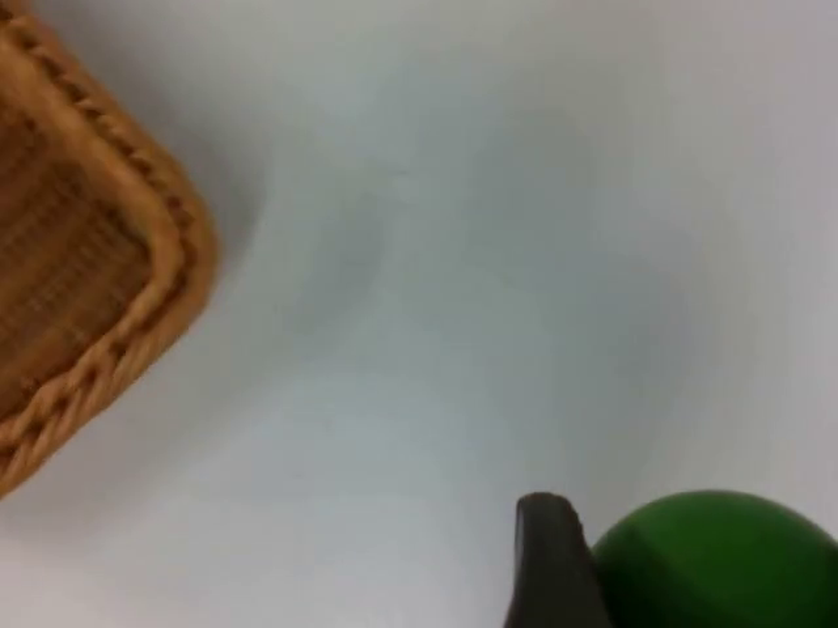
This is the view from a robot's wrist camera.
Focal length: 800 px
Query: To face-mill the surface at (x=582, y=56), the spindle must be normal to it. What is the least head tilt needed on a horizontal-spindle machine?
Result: Around 90°.
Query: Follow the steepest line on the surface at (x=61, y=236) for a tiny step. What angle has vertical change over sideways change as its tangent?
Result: Around 3°.
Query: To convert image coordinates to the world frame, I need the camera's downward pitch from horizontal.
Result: Around 84°.
